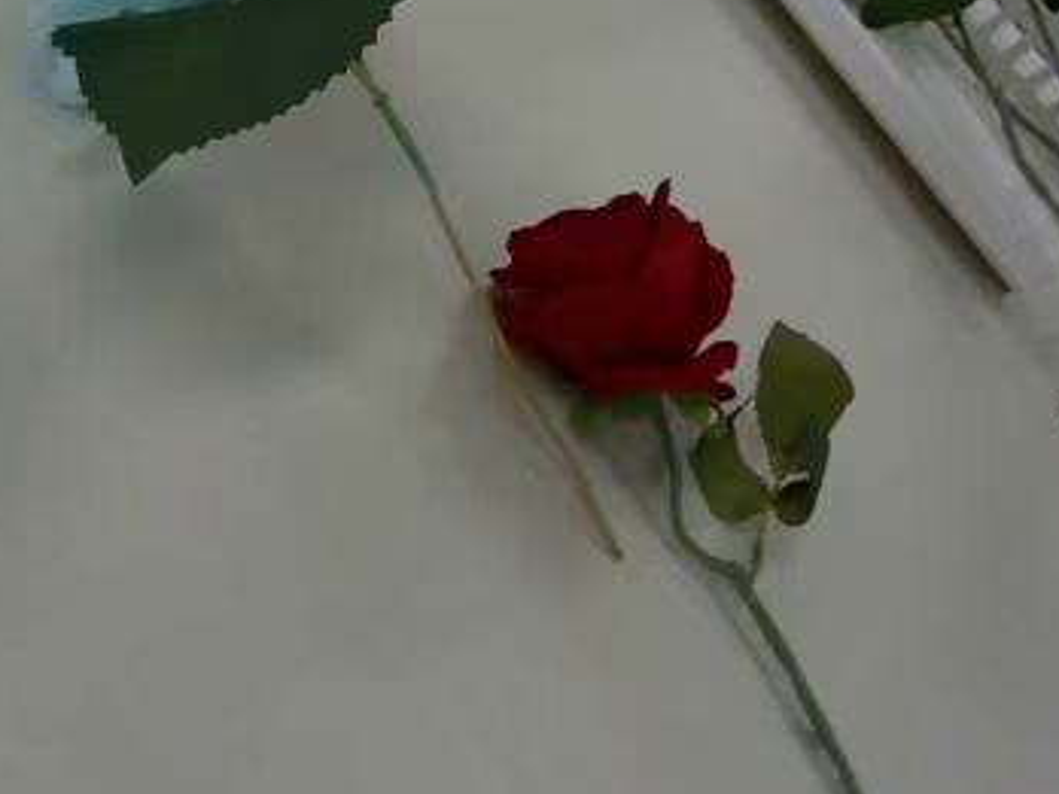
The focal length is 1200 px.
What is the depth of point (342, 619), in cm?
33.4
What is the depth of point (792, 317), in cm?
54.6
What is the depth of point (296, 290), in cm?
38.8
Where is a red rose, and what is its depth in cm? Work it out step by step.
Position in the image: (625, 296)
Opposite edges: (501, 298), (732, 289)
Span in pixels = sqrt((732 - 501)^2 + (298 - 289)^2) = 231 px
Physical span ≈ 7.9 cm
Distance = focal length * physical span / span in pixels = 1200 * 7.9 / 231 = 41.0 cm
